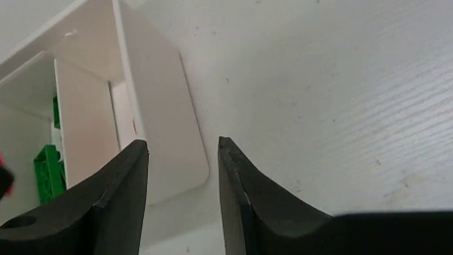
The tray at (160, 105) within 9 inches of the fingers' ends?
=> yes
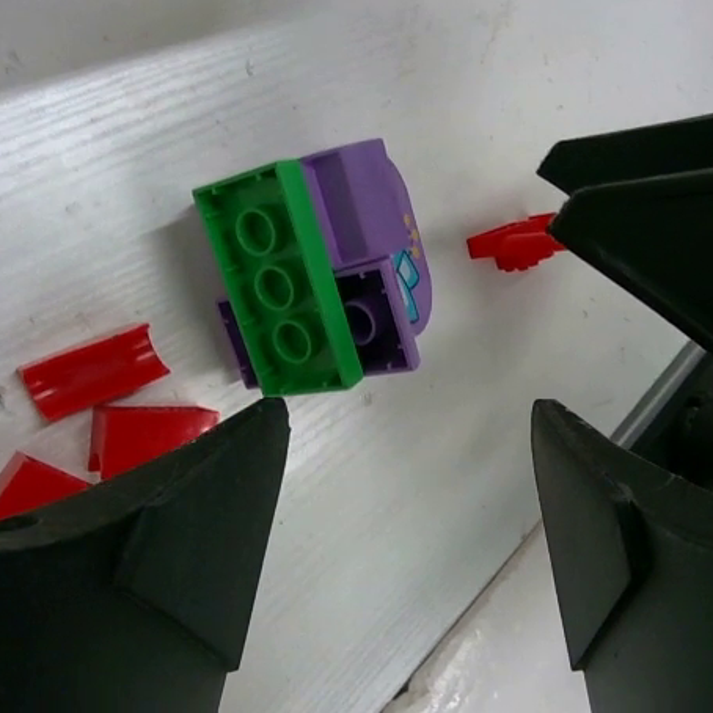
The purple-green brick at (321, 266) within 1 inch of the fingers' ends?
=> no
